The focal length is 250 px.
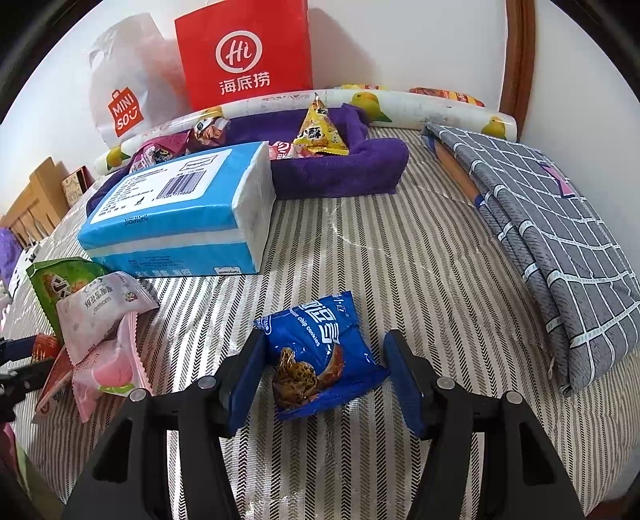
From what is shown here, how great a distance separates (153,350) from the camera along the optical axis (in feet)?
0.389

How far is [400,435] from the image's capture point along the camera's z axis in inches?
3.60

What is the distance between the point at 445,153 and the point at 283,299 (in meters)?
0.248

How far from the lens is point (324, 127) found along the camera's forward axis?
241mm

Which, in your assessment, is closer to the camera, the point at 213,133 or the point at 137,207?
the point at 137,207

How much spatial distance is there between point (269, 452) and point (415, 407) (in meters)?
0.069

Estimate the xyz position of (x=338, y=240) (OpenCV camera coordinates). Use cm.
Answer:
(0.9, -2.2, 17.3)

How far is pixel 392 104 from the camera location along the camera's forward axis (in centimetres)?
30.5

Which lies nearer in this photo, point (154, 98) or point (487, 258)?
point (487, 258)

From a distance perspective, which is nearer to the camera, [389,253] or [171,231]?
[171,231]

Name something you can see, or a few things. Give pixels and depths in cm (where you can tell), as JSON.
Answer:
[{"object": "striped mattress", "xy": [400, 256], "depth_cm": 16.1}, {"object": "red paper bag", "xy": [244, 55]}, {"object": "purple towel", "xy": [340, 171], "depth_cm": 18.5}, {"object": "yellow triangular snack", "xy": [317, 133], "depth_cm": 24.2}, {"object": "blue chocolate chip cookie packet", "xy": [320, 352], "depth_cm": 10.4}, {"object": "white Miniso bag", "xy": [119, 88]}]

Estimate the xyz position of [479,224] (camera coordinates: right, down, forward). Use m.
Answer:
(0.134, -0.042, 0.182)

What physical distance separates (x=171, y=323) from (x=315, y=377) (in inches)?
3.89

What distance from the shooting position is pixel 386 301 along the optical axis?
13.8 cm

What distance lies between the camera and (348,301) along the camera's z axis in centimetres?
12.3

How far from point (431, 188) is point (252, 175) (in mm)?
173

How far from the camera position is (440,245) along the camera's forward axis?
0.546 ft

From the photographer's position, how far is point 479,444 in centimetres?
8.1
